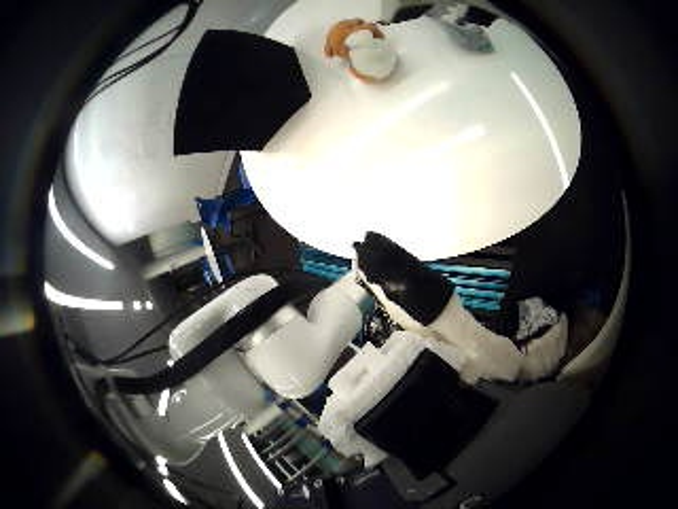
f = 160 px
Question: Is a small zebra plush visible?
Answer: No.

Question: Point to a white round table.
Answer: (445,160)

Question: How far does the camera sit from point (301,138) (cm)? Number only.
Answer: 33.8

